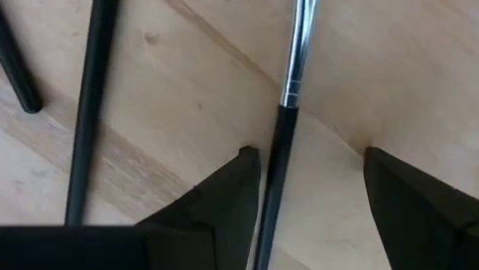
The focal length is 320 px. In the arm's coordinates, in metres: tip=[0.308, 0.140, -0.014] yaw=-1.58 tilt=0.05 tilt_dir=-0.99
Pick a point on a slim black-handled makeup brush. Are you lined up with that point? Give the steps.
Slim black-handled makeup brush: at (280, 153)
Where the gripper would land: (308, 160)
Error right in the image ≈ -0.010 m
Error up in the image ≈ 0.008 m
Image right, in the arm's axes = (cos(yaw), sin(yaw)) = (cos(-1.58), sin(-1.58)) = (-0.009, -1.000)
Image up, in the arm's axes = (-sin(yaw), cos(yaw)) = (1.000, -0.009)
Move = error right × image right + error up × image up = -0.010 × (-0.009, -1.000) + 0.008 × (1.000, -0.009) = (0.008, 0.010) m
Target = tip + move = (0.308, 0.140) + (0.008, 0.010) = (0.316, 0.150) m
Length of the move = √(0.008² + 0.010²) = 0.013 m
Lined up (within 0.02 m)? 0.013 < 0.02, so yes
